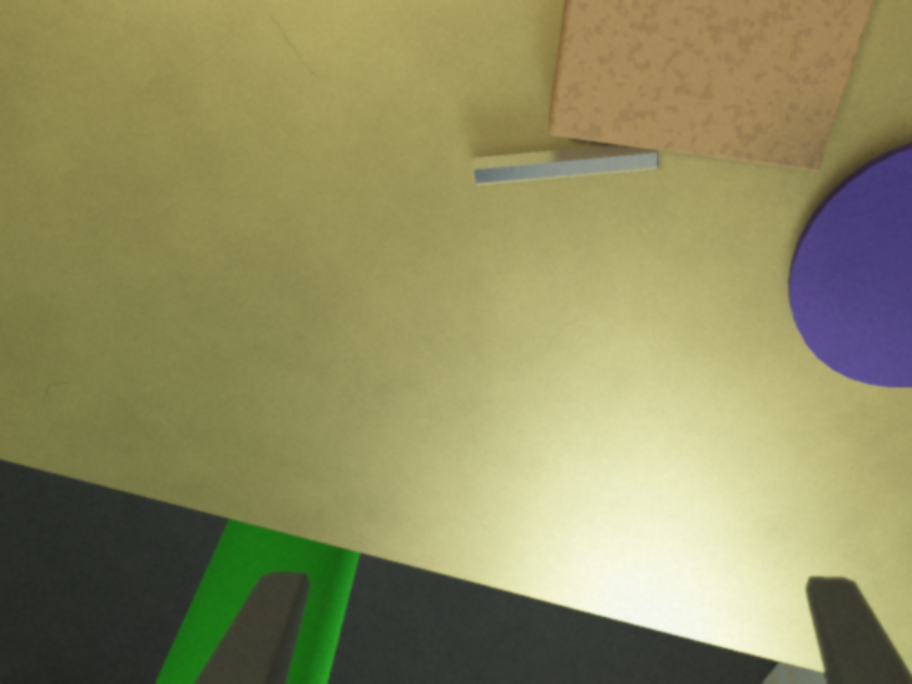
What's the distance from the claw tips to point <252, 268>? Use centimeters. The fingertips are 19.0 centimetres from point <252, 268>.
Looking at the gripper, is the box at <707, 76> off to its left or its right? Right.
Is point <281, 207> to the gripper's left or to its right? Left.
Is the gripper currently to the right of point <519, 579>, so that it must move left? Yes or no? yes
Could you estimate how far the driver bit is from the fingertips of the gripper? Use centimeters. About 15.3 centimetres from the driver bit.
